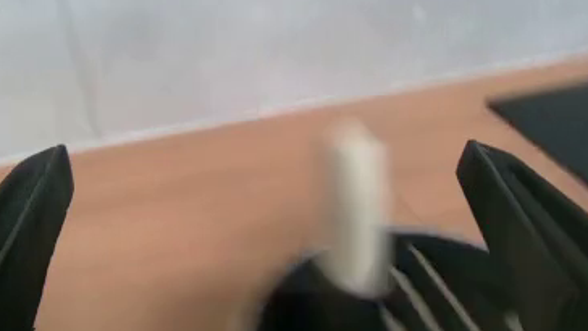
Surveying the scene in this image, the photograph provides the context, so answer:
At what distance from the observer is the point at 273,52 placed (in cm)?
70.6

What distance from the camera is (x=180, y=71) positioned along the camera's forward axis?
67.5 centimetres

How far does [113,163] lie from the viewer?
619 millimetres

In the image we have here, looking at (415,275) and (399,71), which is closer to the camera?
(415,275)

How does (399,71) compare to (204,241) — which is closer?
(204,241)

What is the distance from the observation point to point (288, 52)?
0.714 m

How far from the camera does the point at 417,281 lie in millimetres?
242

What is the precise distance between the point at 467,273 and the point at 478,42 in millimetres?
612

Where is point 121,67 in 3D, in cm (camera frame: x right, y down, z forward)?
(-21.8, -12.5, 64.4)

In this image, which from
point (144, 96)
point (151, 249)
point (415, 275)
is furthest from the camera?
point (144, 96)

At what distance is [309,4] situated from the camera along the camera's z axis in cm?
68.4

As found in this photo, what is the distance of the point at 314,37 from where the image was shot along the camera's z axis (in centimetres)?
71.7

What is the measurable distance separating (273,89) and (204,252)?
0.306 meters

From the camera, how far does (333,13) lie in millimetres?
705

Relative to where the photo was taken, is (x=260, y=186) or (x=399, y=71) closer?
(x=260, y=186)

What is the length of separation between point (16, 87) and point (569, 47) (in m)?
0.743

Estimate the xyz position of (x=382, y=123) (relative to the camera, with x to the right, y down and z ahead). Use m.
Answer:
(0.114, -0.055, 0.711)

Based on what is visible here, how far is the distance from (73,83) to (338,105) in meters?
0.352

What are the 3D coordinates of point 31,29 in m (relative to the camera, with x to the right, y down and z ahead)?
(-0.304, -0.158, 0.576)

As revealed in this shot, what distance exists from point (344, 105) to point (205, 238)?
30.2cm

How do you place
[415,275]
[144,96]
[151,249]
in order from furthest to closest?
1. [144,96]
2. [151,249]
3. [415,275]

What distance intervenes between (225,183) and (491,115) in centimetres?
34.7

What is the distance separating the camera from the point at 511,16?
0.754 meters
